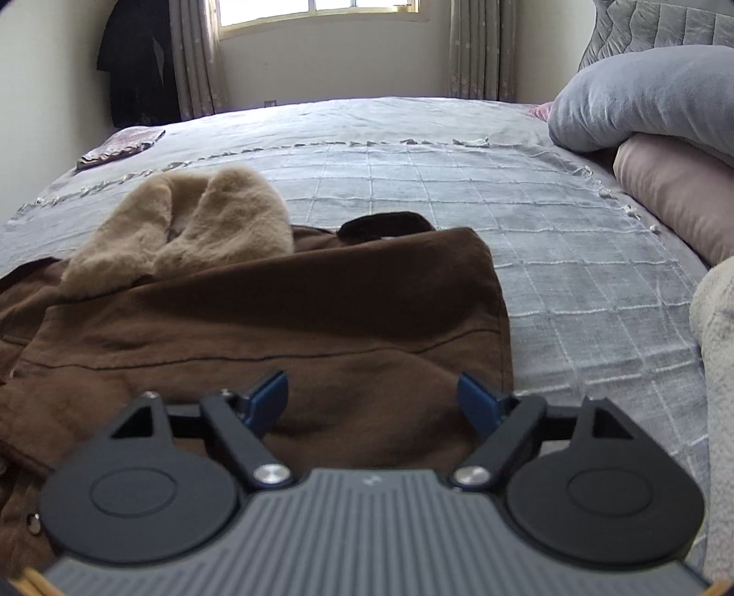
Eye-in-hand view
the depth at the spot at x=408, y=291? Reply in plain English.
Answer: About 8.3 inches from the camera.
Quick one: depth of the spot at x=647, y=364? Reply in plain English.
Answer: About 7.7 inches.
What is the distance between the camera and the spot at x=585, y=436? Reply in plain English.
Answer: It's 2.5 inches away.
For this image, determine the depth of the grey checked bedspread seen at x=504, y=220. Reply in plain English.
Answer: About 14.3 inches.
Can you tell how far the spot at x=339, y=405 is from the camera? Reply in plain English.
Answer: Its depth is about 6.6 inches.
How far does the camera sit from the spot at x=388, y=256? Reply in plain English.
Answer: Depth: 8.6 inches.
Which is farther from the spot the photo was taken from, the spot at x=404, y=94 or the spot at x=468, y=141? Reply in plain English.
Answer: Looks like the spot at x=404, y=94.
